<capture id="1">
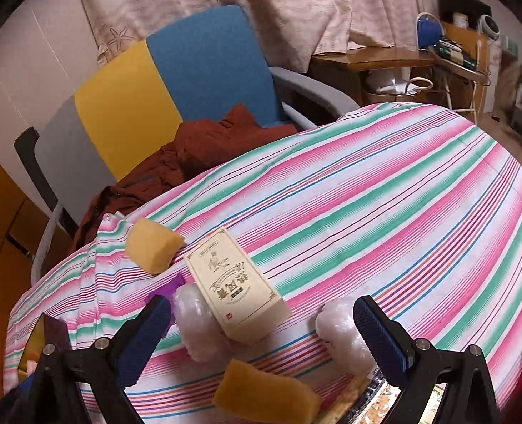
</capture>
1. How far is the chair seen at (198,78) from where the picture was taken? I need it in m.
0.674 m
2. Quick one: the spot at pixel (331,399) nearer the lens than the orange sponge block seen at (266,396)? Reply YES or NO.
NO
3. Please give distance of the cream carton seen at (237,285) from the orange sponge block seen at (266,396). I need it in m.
0.088 m
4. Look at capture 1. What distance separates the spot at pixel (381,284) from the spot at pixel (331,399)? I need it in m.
0.114 m
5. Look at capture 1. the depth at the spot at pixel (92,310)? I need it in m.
0.241 m
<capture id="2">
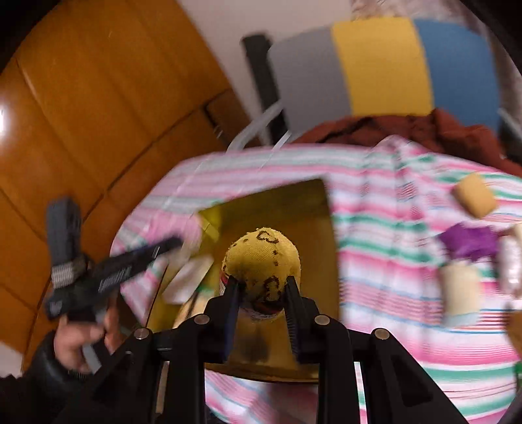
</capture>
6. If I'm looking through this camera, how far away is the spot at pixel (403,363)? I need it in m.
0.049 m
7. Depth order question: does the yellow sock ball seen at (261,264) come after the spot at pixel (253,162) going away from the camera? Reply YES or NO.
NO
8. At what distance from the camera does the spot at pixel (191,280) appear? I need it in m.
0.297 m
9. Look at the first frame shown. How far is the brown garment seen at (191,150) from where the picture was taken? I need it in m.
0.380 m
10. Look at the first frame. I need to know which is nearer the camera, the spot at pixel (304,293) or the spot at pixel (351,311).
The spot at pixel (351,311)
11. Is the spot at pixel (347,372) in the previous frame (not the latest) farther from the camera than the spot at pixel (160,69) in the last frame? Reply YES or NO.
NO
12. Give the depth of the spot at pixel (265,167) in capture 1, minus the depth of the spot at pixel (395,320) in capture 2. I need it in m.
0.145 m
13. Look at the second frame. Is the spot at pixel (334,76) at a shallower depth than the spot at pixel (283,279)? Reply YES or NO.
NO
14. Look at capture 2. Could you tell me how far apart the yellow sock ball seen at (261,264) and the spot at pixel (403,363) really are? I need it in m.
0.093 m
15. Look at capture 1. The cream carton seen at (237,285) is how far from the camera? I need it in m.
0.166 m
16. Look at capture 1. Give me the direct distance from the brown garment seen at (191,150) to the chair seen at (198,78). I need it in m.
0.487 m
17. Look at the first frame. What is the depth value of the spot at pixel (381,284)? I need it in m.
0.176 m
